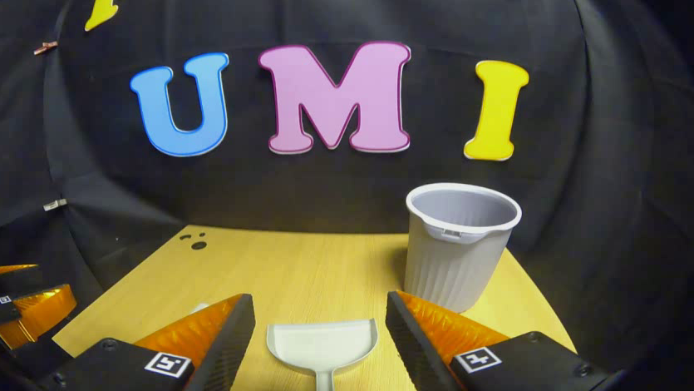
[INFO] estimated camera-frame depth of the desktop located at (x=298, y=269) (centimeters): 62.7
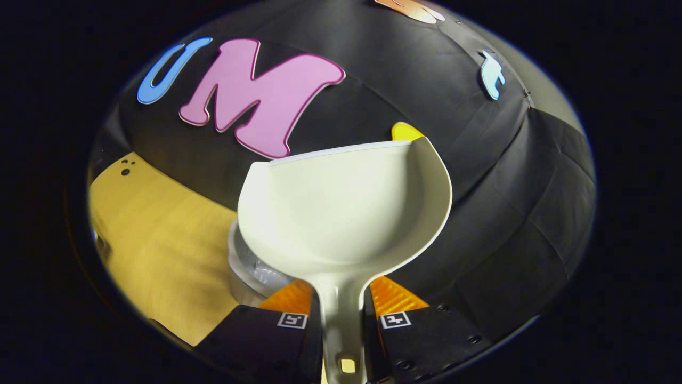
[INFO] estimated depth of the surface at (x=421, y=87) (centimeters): 27.1
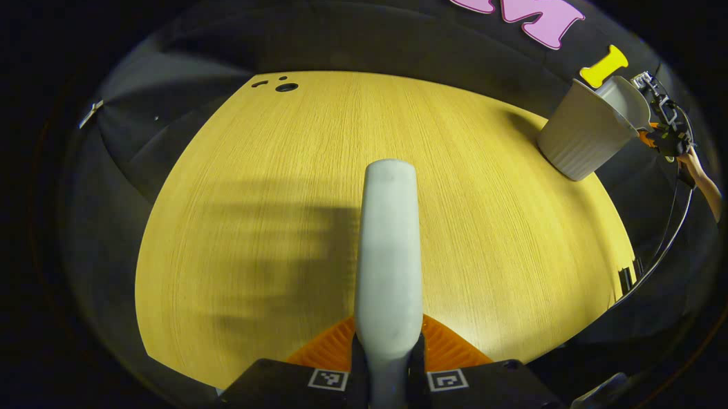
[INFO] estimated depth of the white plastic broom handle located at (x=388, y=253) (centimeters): 11.3
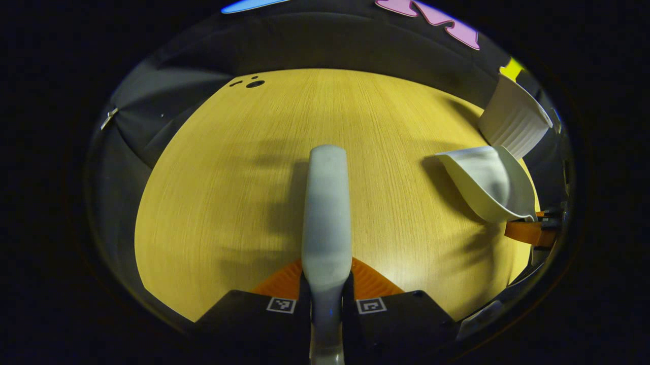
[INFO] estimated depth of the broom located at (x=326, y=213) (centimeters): 11.7
